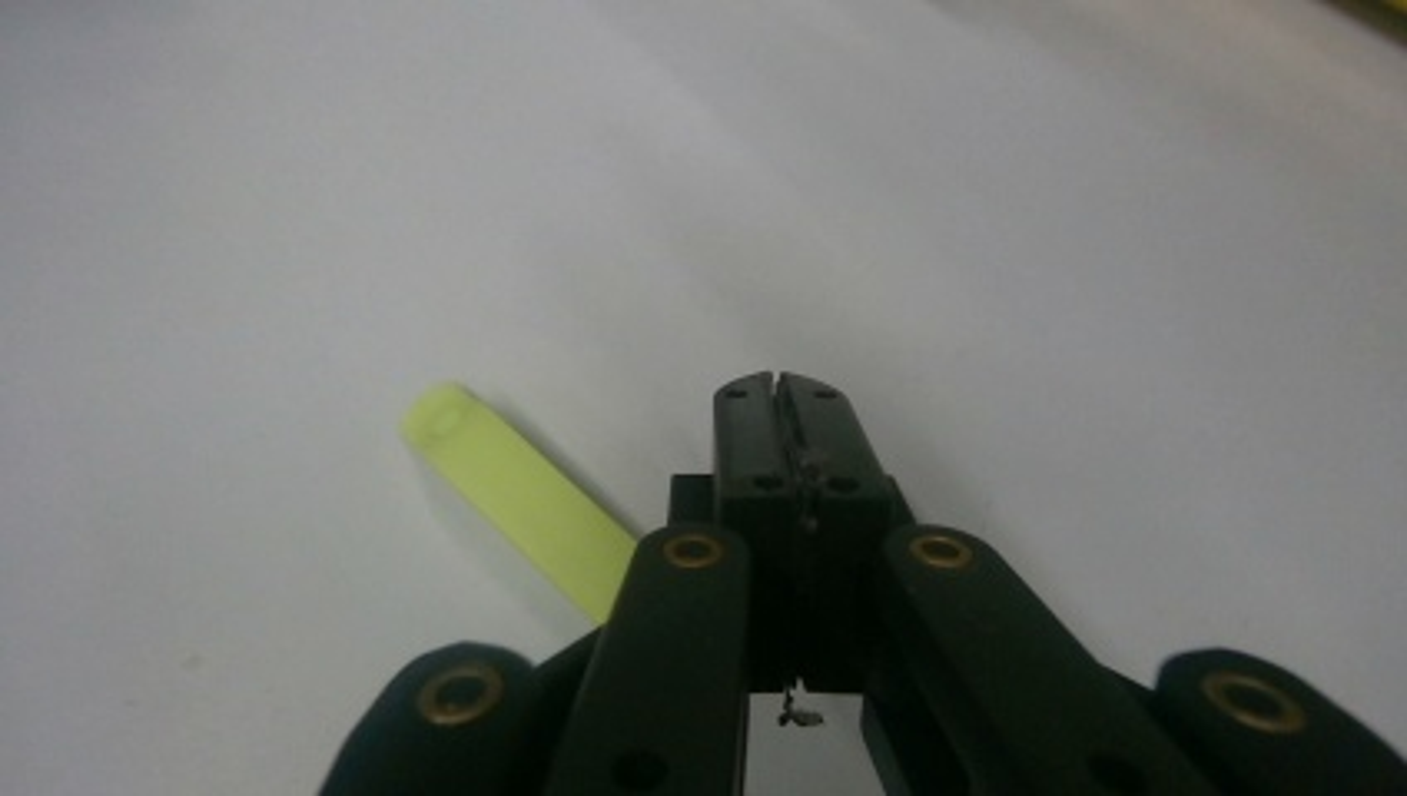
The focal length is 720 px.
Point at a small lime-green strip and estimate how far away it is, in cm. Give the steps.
Position in the image: (569, 538)
Edge pixels: (495, 527), (552, 467)
Span in the image = √((552 - 495)² + (527 - 467)²) = 83 px
Real span ≈ 1.2 cm
Distance from the camera = focal length × real span / span in the image = 720 × 1.2 / 83 = 10.4 cm
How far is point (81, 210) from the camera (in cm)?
15.0
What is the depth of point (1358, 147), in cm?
15.2
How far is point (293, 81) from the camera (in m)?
0.165
